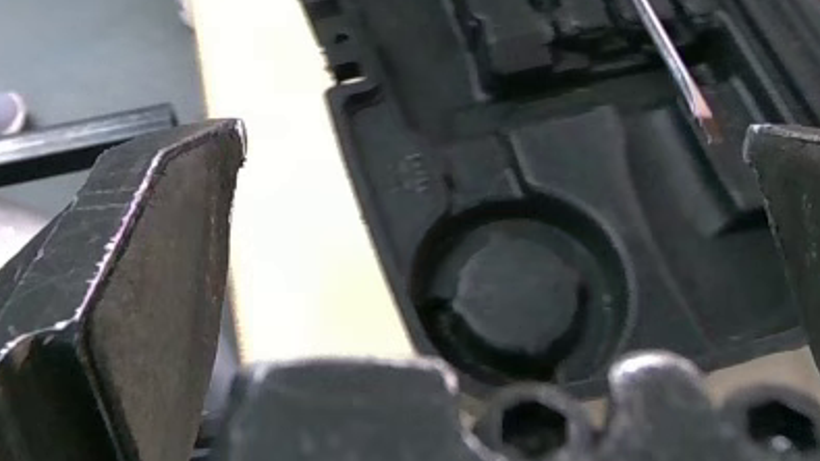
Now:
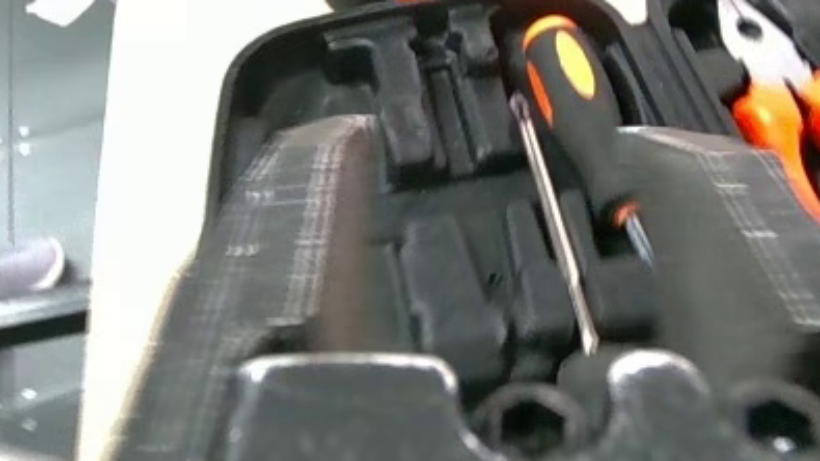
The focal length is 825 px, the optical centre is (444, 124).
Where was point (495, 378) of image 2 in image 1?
[539, 66]
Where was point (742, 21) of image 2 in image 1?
out of view
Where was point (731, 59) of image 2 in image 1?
out of view
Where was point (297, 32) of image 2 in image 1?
out of view
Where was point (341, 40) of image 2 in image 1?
out of view
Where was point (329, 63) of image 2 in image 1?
out of view
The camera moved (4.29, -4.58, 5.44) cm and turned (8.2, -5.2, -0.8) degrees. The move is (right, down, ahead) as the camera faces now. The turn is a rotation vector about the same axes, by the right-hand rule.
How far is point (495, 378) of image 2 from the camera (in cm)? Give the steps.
Same point in image 1: (539, 66)
Lens distortion: small
Without the rotation = (539, 66) rotated by (-8.2, 5.2, 0.8) degrees = (616, 186)
Shift in y = 186 - 378 = -192 px
Pixels from centre = 186 - 124 = 62 px
Depth = (focal length * move down - pixels from centre * move ahead) / shift = (825 * (-4.58) - 62 * 5.44) / (-192) = (-3778.5 - 337.28) / (-192) = -4115.78 / (-192) = 21.4 cm
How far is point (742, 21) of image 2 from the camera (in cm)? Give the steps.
Same point in image 1: out of view, so can't triangulate
Depth ~ 28.9 cm
